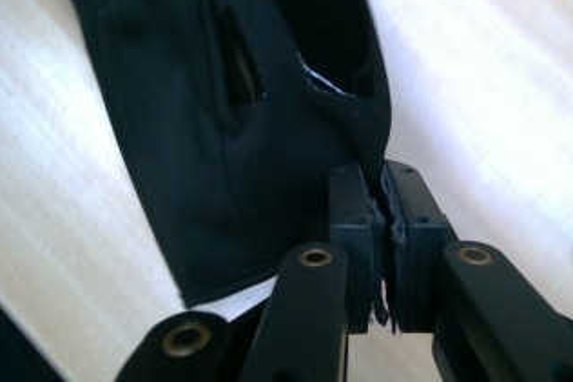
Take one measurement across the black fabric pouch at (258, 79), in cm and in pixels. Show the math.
True span ≈ 9.2 cm
Edge pixels: (115, 129), (376, 39)
Apparent span = √((376 - 115)² + (129 - 39)²) = 276 px
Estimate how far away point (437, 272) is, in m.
0.072
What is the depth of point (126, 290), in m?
0.142
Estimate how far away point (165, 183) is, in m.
0.126
